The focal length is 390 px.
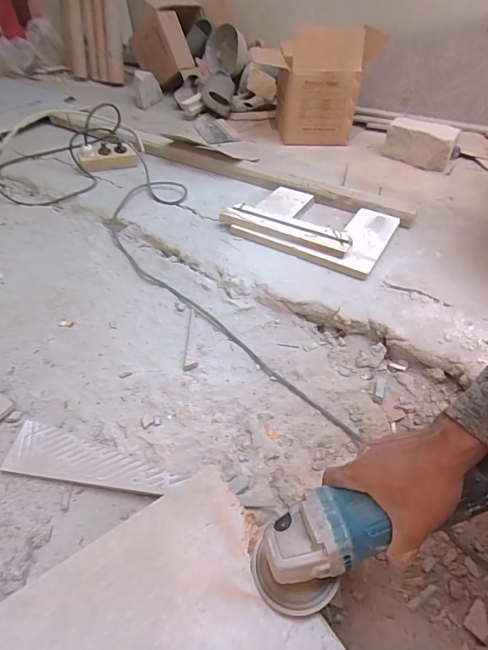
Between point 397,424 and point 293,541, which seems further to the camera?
point 397,424

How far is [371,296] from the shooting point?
760 millimetres

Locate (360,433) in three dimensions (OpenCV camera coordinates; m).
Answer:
(0.181, 0.169, 0.612)

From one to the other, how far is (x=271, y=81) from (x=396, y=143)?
0.697m

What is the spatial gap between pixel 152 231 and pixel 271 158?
526 millimetres

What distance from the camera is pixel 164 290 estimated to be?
806 mm

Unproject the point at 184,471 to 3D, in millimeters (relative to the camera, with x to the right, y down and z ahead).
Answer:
(-86, 210, 563)

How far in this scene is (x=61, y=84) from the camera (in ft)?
5.906

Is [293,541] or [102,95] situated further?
[102,95]

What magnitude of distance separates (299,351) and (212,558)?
38.9 centimetres

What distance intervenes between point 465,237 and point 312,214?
1.198 feet

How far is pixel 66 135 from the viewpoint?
133.5cm

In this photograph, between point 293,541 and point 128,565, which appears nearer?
point 293,541

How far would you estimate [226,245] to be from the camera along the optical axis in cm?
86.6

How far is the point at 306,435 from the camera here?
0.608 m

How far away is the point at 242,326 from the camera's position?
0.754m

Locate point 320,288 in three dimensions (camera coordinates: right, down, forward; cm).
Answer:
(14.9, -7.1, 76.9)

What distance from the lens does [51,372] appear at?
2.211ft

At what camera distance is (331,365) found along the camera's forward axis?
2.344ft

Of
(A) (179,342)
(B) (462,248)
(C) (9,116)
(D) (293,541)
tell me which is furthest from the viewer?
(C) (9,116)

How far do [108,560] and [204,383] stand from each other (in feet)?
0.996

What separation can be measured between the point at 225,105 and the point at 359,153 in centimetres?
59.3

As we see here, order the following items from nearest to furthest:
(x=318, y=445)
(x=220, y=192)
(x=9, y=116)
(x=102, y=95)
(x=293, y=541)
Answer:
(x=293, y=541) < (x=318, y=445) < (x=220, y=192) < (x=9, y=116) < (x=102, y=95)
